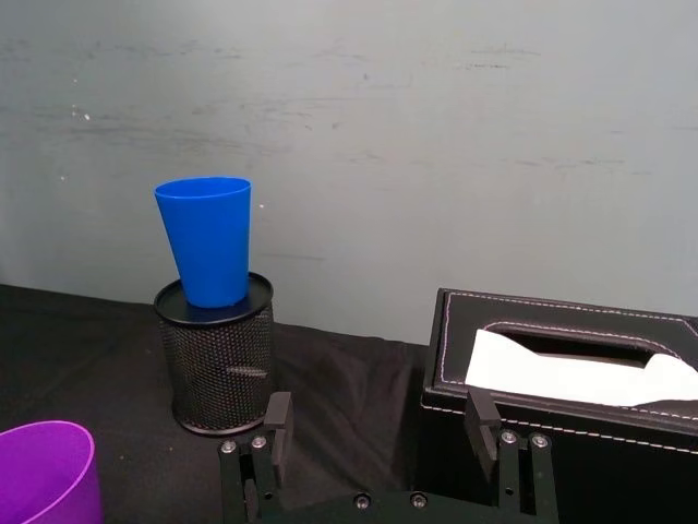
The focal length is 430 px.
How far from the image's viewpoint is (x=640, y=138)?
0.580 metres

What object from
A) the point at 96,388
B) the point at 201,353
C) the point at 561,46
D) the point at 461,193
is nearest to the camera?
the point at 201,353

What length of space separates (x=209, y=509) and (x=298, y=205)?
0.531m

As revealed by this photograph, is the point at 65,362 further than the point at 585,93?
No

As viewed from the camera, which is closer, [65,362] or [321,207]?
[65,362]

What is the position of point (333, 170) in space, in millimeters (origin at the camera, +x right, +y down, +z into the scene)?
(-24, -148, 693)

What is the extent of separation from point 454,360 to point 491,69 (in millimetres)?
483

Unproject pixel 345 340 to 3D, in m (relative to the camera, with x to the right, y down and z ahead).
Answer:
(-0.003, 0.078, 0.435)

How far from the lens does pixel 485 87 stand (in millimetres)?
600

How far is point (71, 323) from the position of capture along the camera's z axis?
1.516ft

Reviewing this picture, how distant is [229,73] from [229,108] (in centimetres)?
5.2

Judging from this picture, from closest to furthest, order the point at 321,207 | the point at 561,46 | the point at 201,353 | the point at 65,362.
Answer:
the point at 201,353 → the point at 65,362 → the point at 561,46 → the point at 321,207

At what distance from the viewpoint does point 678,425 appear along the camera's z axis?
0.680 ft

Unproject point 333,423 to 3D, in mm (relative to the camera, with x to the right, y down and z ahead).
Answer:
(-11, 123, 329)

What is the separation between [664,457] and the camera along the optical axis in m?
0.211

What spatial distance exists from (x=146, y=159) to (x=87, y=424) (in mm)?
557

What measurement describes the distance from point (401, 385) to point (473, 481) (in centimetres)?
12.7

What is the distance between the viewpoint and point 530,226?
0.657 meters

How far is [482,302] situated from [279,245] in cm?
50.2

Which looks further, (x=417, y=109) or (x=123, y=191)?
(x=123, y=191)

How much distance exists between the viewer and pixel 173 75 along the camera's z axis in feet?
2.272

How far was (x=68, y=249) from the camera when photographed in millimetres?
884

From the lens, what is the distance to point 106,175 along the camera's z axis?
0.794 metres
